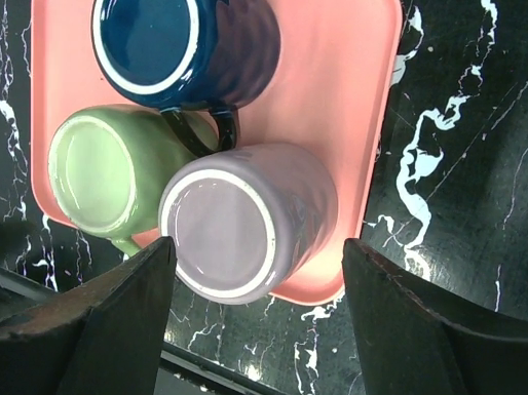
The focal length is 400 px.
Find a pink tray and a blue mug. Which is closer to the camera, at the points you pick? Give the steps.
Pink tray: pixel (337, 11), depth ≈ 25.0 cm
Blue mug: pixel (187, 37), depth ≈ 20.3 cm
Depths: 20.3 < 25.0
Answer: blue mug
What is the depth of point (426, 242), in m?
0.255
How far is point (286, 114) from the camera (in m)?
0.275
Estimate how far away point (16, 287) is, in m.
0.432
